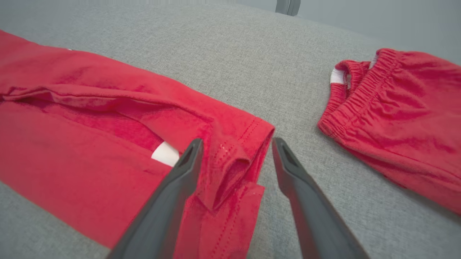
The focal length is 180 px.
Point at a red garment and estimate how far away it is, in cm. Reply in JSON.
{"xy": [92, 110], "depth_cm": 16.2}
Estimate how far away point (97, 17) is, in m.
0.267
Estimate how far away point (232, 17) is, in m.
0.268
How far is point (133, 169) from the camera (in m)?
0.132
